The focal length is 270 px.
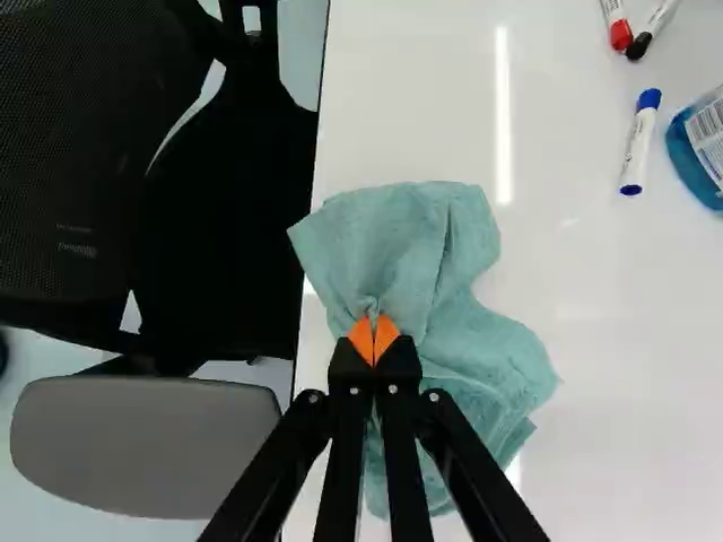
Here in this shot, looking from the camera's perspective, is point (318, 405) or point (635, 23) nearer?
point (318, 405)

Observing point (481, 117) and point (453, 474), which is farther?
point (481, 117)

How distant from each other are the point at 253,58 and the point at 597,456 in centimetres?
68.9

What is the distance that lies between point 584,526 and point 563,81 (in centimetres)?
40.1

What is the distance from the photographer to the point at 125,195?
15.51 inches

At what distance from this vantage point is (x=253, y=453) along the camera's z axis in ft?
0.68

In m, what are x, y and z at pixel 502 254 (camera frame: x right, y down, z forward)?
(0.114, -0.024, 0.238)

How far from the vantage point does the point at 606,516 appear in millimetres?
202

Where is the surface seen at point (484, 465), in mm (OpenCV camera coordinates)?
(39, 65, 95)

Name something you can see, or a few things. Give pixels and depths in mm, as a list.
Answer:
- green towel (486, 351): 193 mm
- white tabletop (604, 374): 221 mm
- blue-capped marker (641, 140): 247 mm
- office chair (148, 446): 201 mm

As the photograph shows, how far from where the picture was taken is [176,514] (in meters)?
0.19

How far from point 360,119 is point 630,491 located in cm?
39.2

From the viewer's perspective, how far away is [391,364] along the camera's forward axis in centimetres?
13.2

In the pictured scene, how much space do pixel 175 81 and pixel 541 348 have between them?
0.59 m

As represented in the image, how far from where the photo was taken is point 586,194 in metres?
0.25

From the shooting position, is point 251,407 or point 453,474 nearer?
point 453,474

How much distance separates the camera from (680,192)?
25.3cm

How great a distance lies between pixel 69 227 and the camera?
30.4 centimetres
